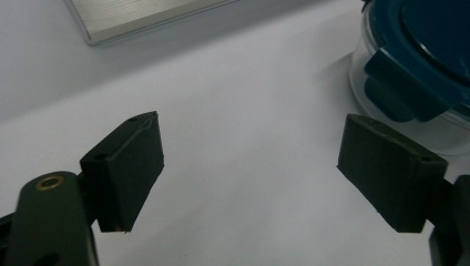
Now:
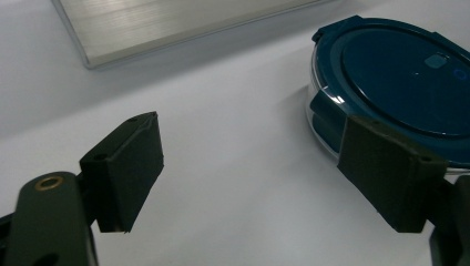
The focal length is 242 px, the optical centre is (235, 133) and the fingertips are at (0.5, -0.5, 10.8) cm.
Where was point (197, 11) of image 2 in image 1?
out of view
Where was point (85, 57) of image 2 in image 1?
[86, 32]
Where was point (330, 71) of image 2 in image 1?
[387, 28]
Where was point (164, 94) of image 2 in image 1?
[175, 72]
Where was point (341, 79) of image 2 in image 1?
[400, 36]
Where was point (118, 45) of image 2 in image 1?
[121, 19]
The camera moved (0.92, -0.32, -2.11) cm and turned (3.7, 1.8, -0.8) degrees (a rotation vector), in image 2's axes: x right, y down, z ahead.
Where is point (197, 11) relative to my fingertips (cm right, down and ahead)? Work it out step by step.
Match in image 1: out of view, so can't triangulate
Estimated depth ≈ 29.0 cm
Right of the camera = (x - centre x) × depth / focal length = (197 - 235) × 29.0 / 242 = -4.6 cm
Down from the camera = (y - centre y) × depth / focal length = (11 - 133) × 29.0 / 242 = -14.6 cm
From the fingertips = (right, down, depth) - fingertips = (-4.6, -14.6, 29.0) - (0.5, -0.5, 10.8) = (-5.1, -14.1, 18.2) cm
Would the fingertips close on that exact spot? no
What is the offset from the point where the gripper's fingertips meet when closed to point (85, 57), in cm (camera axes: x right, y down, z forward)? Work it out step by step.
Match in image 1: (86, 32)
Lens distortion: small
Corrected for the turn = (86, 32) rotated by (-3.7, -1.8, 0.8) degrees = (81, 46)
Shift in y = 46 - 57 = -11 px
Pixels from centre = 46 - 133 = -87 px
Depth = (focal length × move down - pixels from centre × move ahead) / shift = (242 × (-0.32) - (-87) × (-2.11)) / (-11) = (-77.44 - 183.57) / (-11) = -261.01 / (-11) = 23.7 cm
Right of the camera ≈ -14.8 cm
Down from the camera ≈ -7.6 cm
From the fingertips = (right, down, depth) - fingertips = (-14.8, -7.6, 23.7) - (0.5, -0.5, 10.8) = (-15.3, -7.1, 12.9) cm
Would the fingertips close on that exact spot? no
